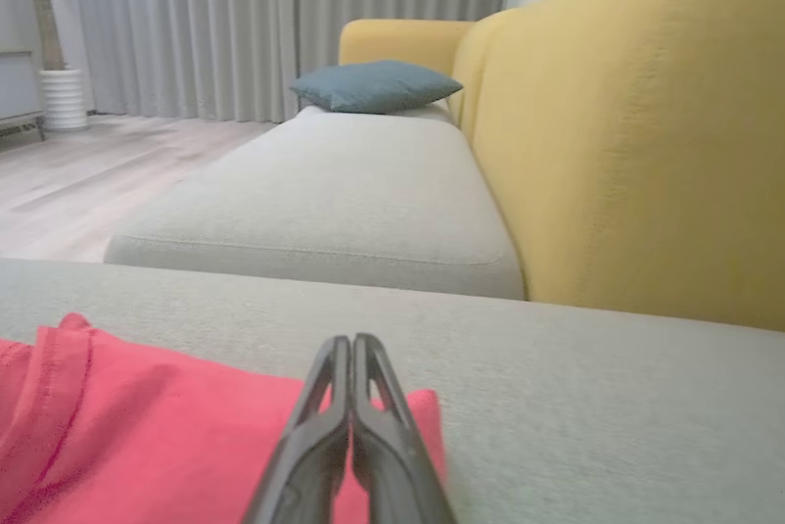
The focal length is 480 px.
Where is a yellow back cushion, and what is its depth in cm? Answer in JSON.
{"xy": [717, 98], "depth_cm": 40.1}
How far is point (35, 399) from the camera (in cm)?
17.3
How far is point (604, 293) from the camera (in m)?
0.507
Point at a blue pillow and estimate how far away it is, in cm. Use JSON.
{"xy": [387, 85], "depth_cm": 156.9}
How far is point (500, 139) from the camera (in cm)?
94.9
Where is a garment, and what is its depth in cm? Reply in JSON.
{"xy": [65, 504], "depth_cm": 16.5}
